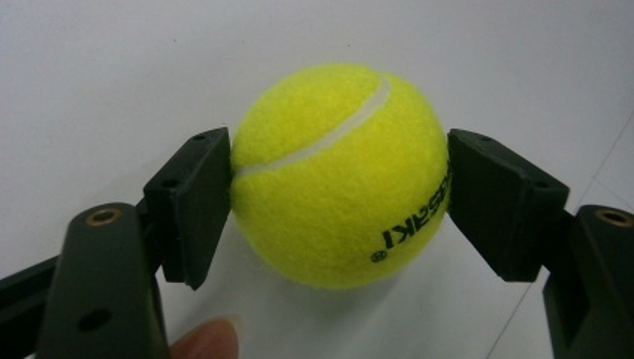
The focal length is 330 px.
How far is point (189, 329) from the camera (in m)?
0.11
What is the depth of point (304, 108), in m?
0.07
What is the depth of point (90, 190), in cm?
11.8
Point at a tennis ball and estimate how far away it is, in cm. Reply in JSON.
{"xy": [340, 157], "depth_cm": 6.9}
